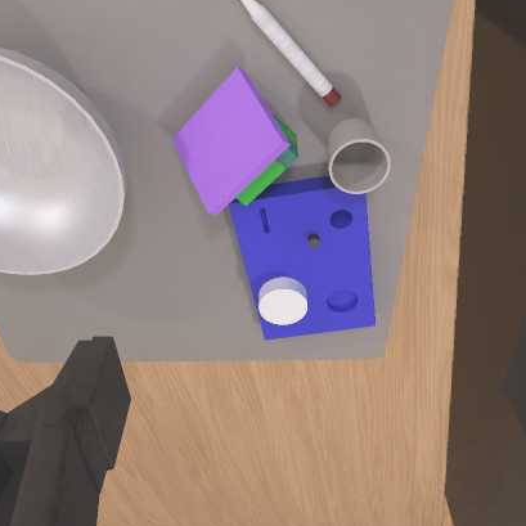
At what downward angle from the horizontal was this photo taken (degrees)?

52°

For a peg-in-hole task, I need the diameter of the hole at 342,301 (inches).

1.3 inches

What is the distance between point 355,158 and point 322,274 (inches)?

4.8 inches

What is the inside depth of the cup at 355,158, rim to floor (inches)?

1.9 inches

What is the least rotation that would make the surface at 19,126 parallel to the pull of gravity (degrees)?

90°

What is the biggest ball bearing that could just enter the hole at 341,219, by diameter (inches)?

0.8 inches

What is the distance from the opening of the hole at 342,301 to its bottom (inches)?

0.3 inches

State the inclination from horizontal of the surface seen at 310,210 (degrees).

0°

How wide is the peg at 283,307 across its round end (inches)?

1.9 inches

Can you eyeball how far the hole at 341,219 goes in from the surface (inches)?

0.7 inches

